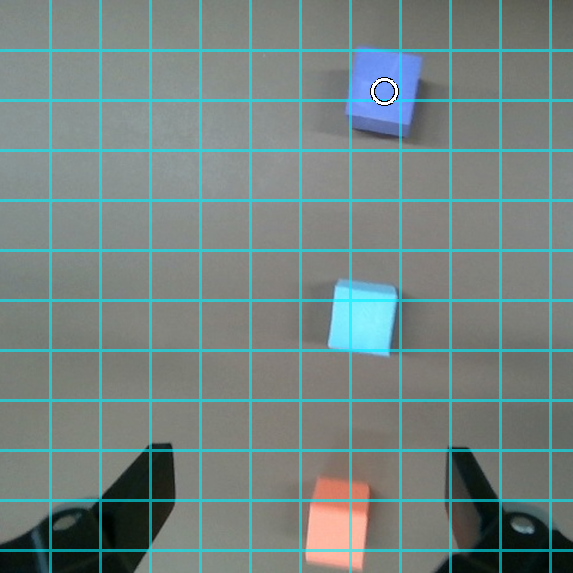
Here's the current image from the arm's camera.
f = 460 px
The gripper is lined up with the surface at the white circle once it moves 4.9cm right and 20.7cm up.
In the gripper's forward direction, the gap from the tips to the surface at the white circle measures 27.7cm.
